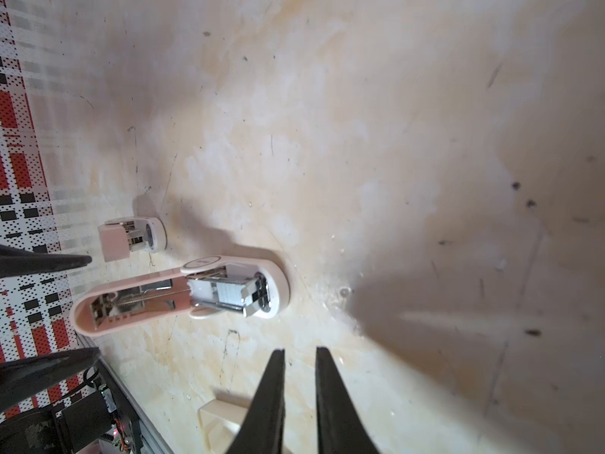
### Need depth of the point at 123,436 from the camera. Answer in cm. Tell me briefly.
Depth: 39.3 cm.

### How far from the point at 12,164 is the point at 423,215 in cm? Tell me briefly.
80.6 cm or so.

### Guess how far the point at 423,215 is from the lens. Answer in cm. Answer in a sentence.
The depth is 8.2 cm.

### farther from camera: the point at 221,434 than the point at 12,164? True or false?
False.

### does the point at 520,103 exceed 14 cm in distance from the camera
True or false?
False.

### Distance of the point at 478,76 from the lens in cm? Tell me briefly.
Close to 6.7 cm.

